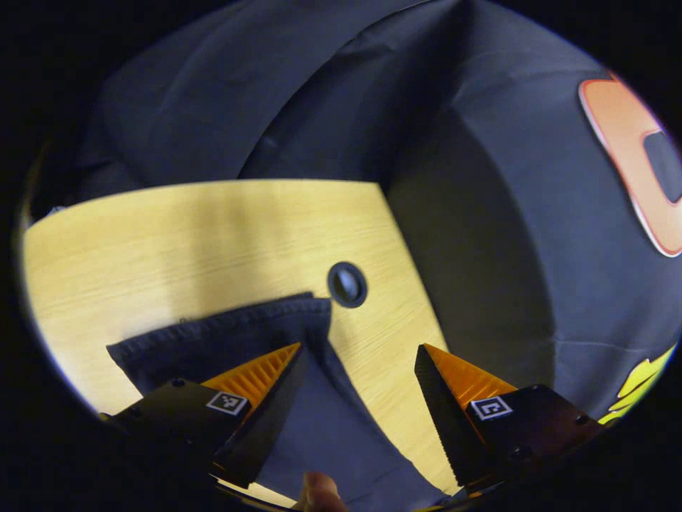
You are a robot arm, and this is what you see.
Given pixel (415,202) and pixel (342,161), the farther one from the lens is pixel (342,161).
Of pixel (401,286) and pixel (226,287), the lower depth value goes to pixel (226,287).
The estimated depth of pixel (367,188) from the camera is 50.2 centimeters.
